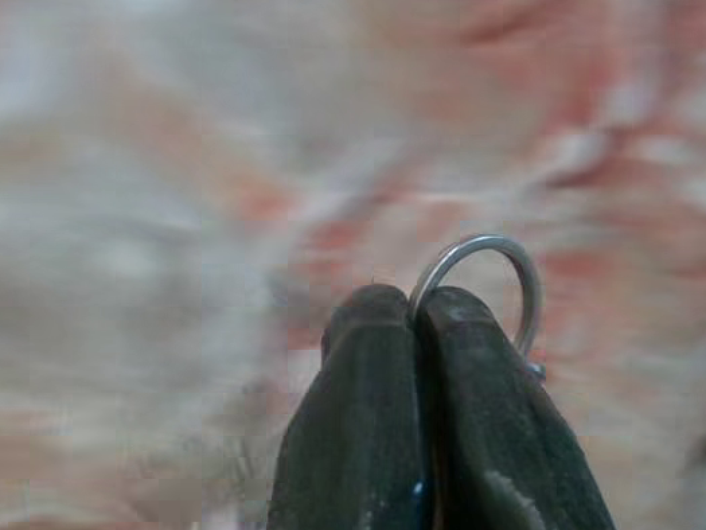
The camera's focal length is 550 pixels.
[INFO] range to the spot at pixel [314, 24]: 18.7 centimeters
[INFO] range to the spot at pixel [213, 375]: 25.4 centimeters
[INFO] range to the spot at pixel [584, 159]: 24.5 centimeters
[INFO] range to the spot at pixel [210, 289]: 23.0 centimeters
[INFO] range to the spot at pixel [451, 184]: 23.4 centimeters
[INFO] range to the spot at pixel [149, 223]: 20.9 centimeters
